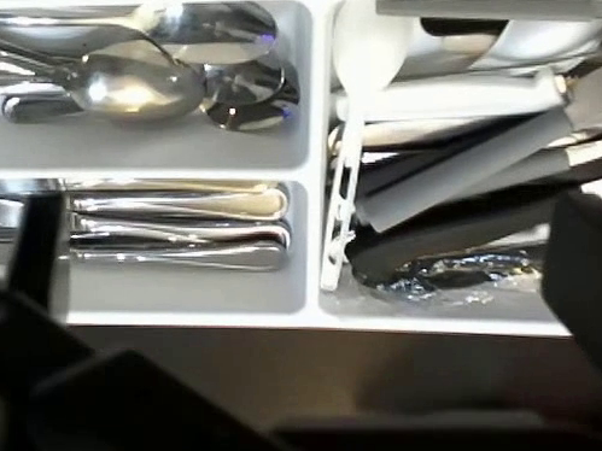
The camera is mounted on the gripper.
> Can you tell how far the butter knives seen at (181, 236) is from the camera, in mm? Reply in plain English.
The estimated depth of the butter knives seen at (181, 236) from the camera is 485 mm.
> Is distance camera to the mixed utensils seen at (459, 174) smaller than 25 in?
Yes
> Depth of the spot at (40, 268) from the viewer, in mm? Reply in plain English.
The distance between the lens and the spot at (40, 268) is 126 mm.
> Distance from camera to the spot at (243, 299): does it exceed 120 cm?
No
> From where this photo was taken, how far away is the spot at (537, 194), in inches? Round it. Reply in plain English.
The camera sees the spot at (537, 194) at a depth of 18 in.
